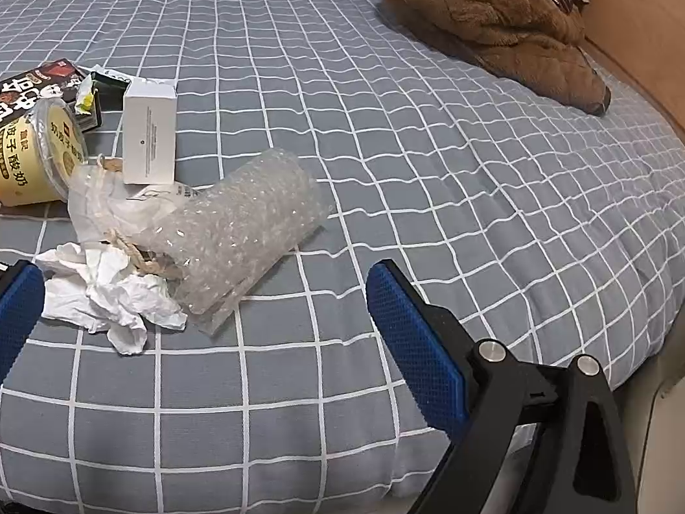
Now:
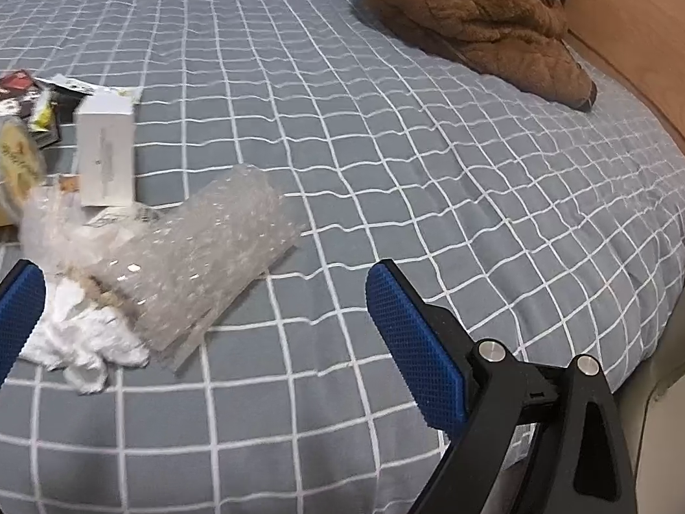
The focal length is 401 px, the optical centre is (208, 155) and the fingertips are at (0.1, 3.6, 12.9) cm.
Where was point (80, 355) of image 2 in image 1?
[124, 316]
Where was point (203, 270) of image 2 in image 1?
[241, 240]
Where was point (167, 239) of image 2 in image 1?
[209, 210]
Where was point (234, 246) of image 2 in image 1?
[268, 220]
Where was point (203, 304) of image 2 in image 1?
[240, 272]
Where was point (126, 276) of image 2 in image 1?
[171, 241]
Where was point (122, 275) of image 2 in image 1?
[167, 240]
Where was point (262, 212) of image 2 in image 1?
[294, 191]
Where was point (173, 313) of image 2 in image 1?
[213, 278]
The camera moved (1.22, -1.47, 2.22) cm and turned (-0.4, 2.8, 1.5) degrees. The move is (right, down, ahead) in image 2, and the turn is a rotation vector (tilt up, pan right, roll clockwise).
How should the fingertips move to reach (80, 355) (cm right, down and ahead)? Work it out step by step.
Same point in image 1: (124, 316)
Lens distortion: too large to triangulate
Estimated depth ≈ 18.2 cm
Right of the camera ≈ -6.7 cm
Down from the camera ≈ 10.4 cm
Offset = (right, down, depth) - fingertips = (-6.7, 10.4, 18.2) - (0.1, 3.6, 12.9) = (-6.8, 6.8, 5.3) cm
Between the fingers? no
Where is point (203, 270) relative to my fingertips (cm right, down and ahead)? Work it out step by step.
Same point in image 1: (241, 240)
Lens distortion: small
Corrected for the turn = (241, 240) rotated by (0.4, -2.8, -1.5) degrees = (223, 236)
Parallax in y = 236 - 270 = -34 px
Pixels from centre = 236 - 155 = 81 px
Depth = (focal length × move down - pixels from centre × move ahead) / parallax = (401 × (-1.47) - 81 × 2.22) / (-34) = (-589.47 - 179.82) / (-34) = -769.29 / (-34) = 22.6 cm
Right of the camera ≈ -0.3 cm
Down from the camera ≈ 6.7 cm
Offset = (right, down, depth) - fingertips = (-0.3, 6.7, 22.6) - (0.1, 3.6, 12.9) = (-0.4, 3.1, 9.7) cm
Between the fingers? no
